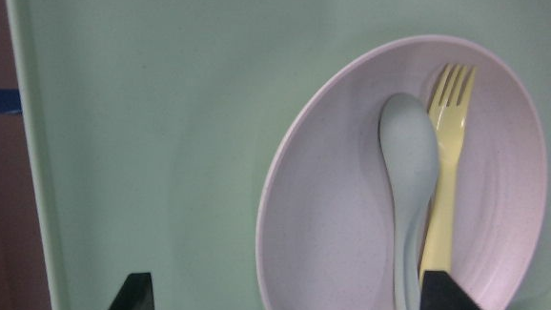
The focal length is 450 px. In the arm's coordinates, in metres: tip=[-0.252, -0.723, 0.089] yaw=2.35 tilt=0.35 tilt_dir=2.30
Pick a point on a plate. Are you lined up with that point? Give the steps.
Plate: at (325, 208)
Going straight down, the gripper lands at: (229, 222)
Gap right in the image ≈ 0.054 m
Gap up in the image ≈ 0.002 m
Image right, in the arm's axes = (cos(yaw), sin(yaw)) = (cos(2.35), sin(2.35)) = (-0.703, 0.711)
Image up, in the arm's axes = (-sin(yaw), cos(yaw)) = (-0.711, -0.703)
Move = gap right · image right + gap up · image up = 0.054 · (-0.703, 0.711) + 0.002 · (-0.711, -0.703) = (-0.039, 0.037) m
Goal = tip + move = (-0.252, -0.723) + (-0.039, 0.037) = (-0.291, -0.686) m
Length of the move = √((-0.039)² + 0.037²) = 0.054 m
Lined up (within 0.02 m)? 0.054 ≥ 0.02, so no
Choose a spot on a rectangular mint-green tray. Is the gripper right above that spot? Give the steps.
Rectangular mint-green tray: at (171, 65)
Going straight down, the gripper lands at: (229, 222)
Gap right in the image ≈ -0.025 m
Gap up in the image ≈ 0.078 m
Image right, in the arm's axes = (cos(yaw), sin(yaw)) = (cos(2.35), sin(2.35)) = (-0.703, 0.711)
Image up, in the arm's axes = (-sin(yaw), cos(yaw)) = (-0.711, -0.703)
Move = gap right · image right + gap up · image up = -0.025 · (-0.703, 0.711) + 0.078 · (-0.711, -0.703) = (-0.038, -0.073) m
Goal = tip + move = (-0.252, -0.723) + (-0.038, -0.073) = (-0.290, -0.796) m
Length of the move = √((-0.038)² + (-0.073)²) = 0.082 m
Lined up (within 0.02 m)? 0.082 ≥ 0.02, so no
